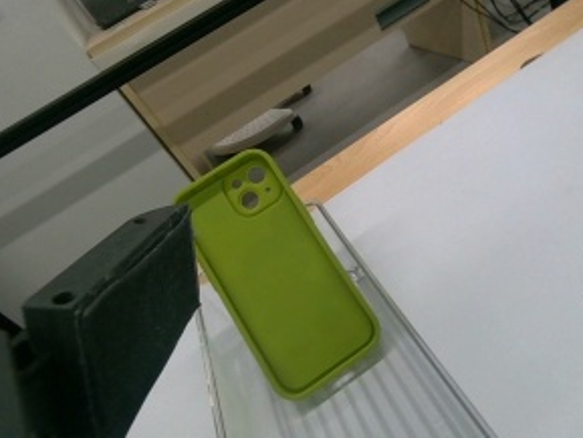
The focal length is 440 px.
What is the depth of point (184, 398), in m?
0.32
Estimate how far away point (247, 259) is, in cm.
28.8
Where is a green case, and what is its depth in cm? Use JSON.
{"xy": [305, 321], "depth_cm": 27.9}
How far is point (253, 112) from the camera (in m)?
1.47
